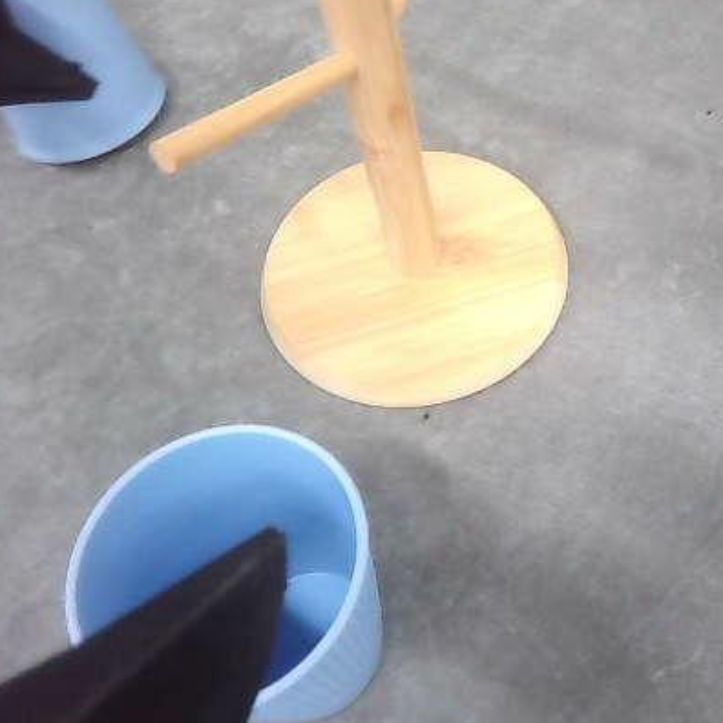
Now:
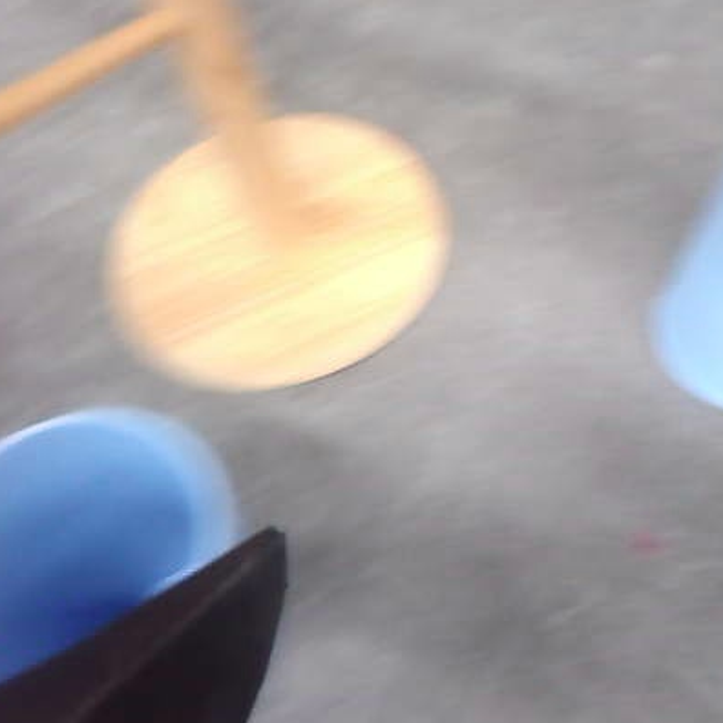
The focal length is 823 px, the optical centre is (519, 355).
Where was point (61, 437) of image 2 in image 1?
[226, 443]
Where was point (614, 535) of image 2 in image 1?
[718, 595]
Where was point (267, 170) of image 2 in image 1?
[415, 205]
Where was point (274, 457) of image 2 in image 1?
[390, 478]
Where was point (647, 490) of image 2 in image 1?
out of view
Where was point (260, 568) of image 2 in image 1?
on the gripper
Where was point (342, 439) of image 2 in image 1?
[456, 467]
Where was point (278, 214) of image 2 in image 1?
[417, 246]
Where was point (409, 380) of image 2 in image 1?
[524, 417]
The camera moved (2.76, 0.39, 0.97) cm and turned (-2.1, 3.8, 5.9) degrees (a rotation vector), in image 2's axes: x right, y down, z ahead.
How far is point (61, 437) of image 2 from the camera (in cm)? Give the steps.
Match in image 1: (226, 443)
Lens distortion: small
Without the rotation = (226, 443) rotated by (2.1, -3.8, -5.9) degrees = (174, 448)
Disparity in x = 174 - 61 = 113 px
Pixels from centre = 174 - 519 = -345 px
Depth = (focal length * move right - pixels from centre * move ahead) / disparity = (823 * 2.76 - (-345) * 0.97) / 113 = (2271.48 - (-334.65)) / 113 = 2606.13 / 113 = 23.1 cm
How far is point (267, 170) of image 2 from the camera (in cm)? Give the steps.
Match in image 1: (415, 205)
Lens distortion: small
Without the rotation = (415, 205) rotated by (2.1, -3.8, -5.9) degrees = (341, 186)
Disparity in x = 341 - 267 = 74 px
Pixels from centre = 341 - 519 = -178 px
Depth = (focal length * move right - pixels from centre * move ahead) / disparity = (823 * 2.76 - (-178) * 0.97) / 74 = (2271.48 - (-172.66)) / 74 = 2444.14 / 74 = 33.0 cm
